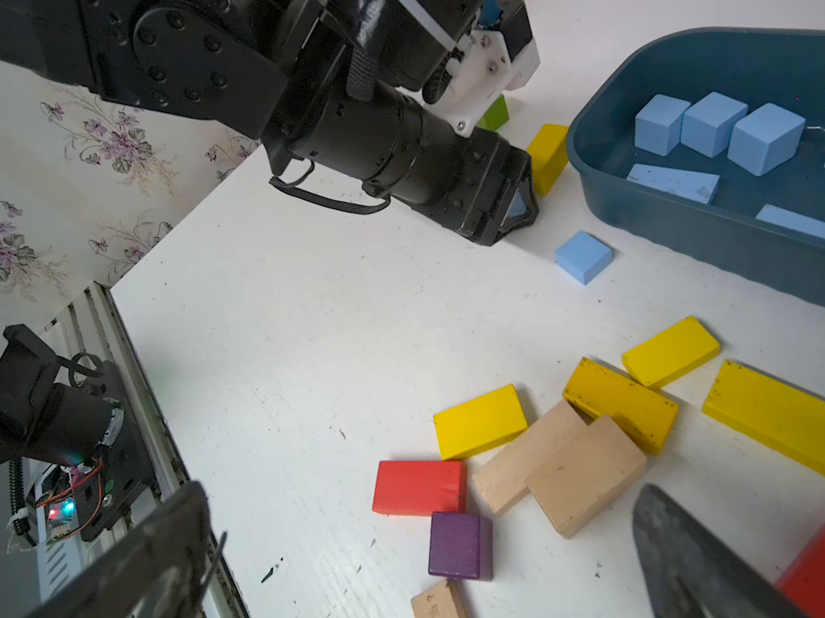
Where is the purple block at (457, 547) relative to my fingertips, in my own frame? Use a full sentence.
The hand-frame displacement from the fingertips to the purple block at (457, 547) is 0.018 metres to the right, 0.138 metres down and 0.075 metres forward.
How far does the hand need to go straight ahead to be even with the red block at (417, 485)? Use a full sentence.
Ignoring sideways offset, the red block at (417, 485) is ahead of the fingertips along the gripper's axis by 0.115 metres.
Determine the left-right offset of the red block at (417, 485) from the fingertips. Use a full sentence.
The off-center distance of the red block at (417, 485) from the gripper centerline is 0.005 metres to the left.
